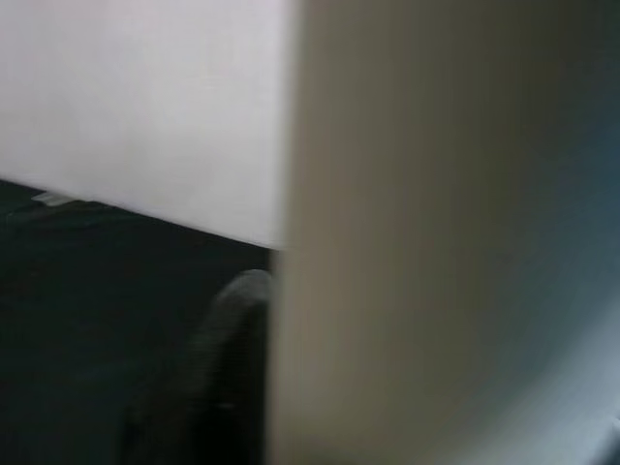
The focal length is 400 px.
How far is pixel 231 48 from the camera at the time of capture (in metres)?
0.493
